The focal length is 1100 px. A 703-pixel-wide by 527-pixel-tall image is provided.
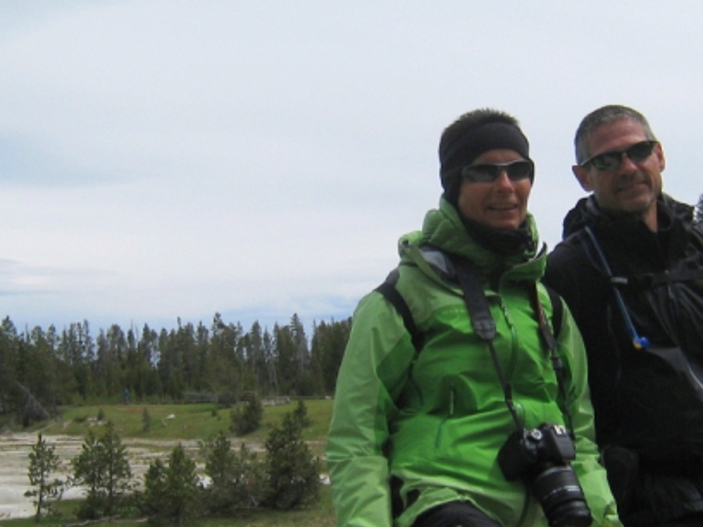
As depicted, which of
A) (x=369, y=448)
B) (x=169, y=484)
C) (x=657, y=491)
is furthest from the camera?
(x=169, y=484)

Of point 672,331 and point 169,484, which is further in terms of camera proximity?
point 169,484

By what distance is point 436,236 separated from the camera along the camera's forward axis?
294 cm

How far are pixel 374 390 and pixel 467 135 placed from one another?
2.57 feet

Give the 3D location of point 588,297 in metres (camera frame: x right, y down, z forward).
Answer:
(0.72, 0.10, 3.33)

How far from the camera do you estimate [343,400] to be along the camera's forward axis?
106 inches

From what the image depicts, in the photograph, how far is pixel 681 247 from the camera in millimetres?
3428

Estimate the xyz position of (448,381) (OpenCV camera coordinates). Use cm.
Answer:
(25, 29, 278)

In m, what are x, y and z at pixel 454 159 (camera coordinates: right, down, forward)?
(0.29, -0.29, 3.05)

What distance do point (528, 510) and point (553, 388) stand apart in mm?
341

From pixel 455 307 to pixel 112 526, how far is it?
45609 millimetres

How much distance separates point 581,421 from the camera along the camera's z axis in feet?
9.97

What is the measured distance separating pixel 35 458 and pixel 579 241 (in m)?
49.8

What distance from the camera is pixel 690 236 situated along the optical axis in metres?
3.47

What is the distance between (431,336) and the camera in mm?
2809

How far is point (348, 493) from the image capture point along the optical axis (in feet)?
8.64

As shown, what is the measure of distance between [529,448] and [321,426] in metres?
74.7

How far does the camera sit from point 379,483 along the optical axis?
2.63m

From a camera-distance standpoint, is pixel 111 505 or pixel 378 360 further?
pixel 111 505

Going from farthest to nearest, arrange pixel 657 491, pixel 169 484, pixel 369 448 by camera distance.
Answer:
pixel 169 484 → pixel 657 491 → pixel 369 448

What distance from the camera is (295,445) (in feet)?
161

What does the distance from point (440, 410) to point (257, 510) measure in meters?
47.4

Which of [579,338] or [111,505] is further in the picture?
[111,505]
